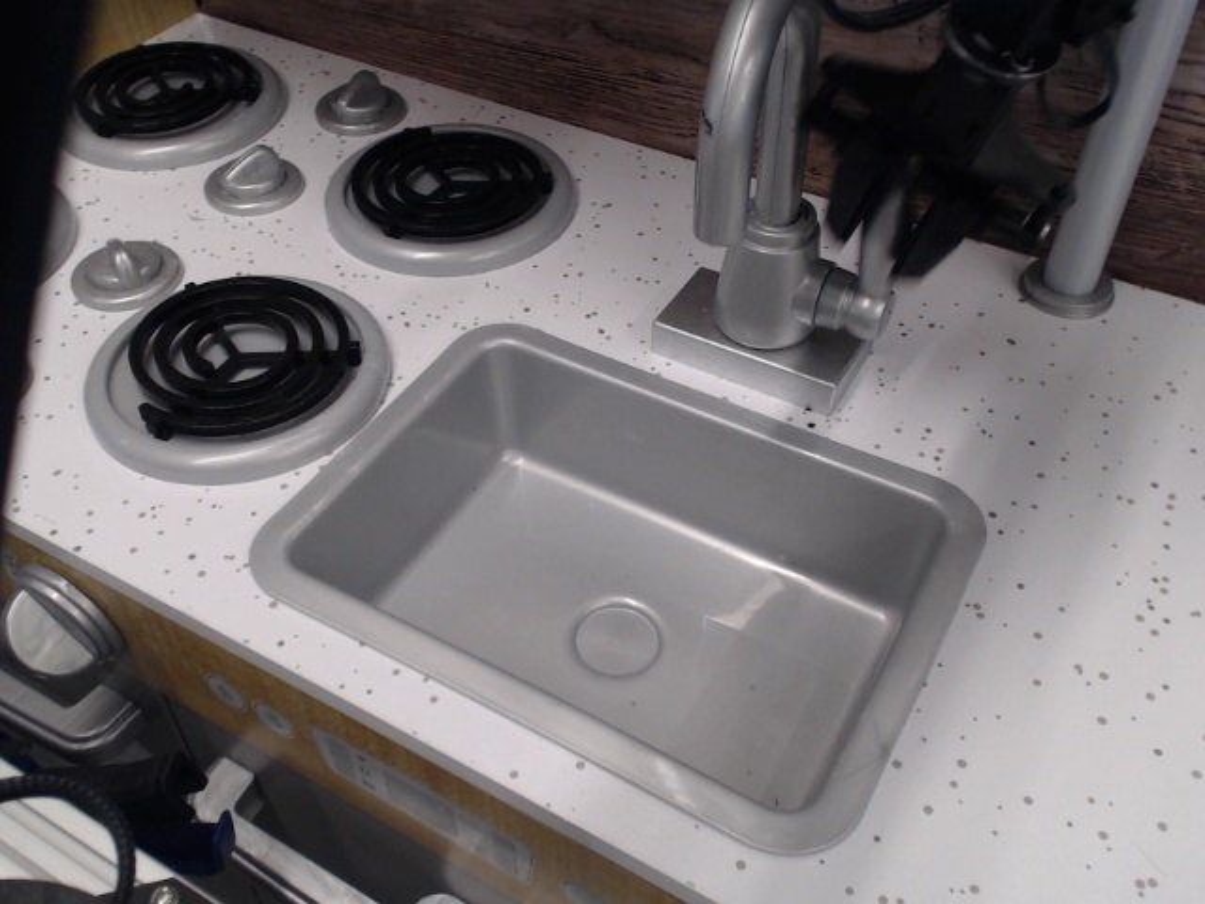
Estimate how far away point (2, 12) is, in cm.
11.8
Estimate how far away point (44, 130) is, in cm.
12.8
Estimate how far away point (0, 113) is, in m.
0.123
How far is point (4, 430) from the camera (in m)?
0.144
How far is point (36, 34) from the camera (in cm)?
12.2
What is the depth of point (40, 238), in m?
0.134
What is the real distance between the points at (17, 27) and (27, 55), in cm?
0.3
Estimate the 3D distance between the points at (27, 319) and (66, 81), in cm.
2.9
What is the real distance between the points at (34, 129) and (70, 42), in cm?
1.0
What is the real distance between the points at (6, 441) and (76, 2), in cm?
5.5
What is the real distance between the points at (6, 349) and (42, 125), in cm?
2.8
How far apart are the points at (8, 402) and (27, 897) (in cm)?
16.5
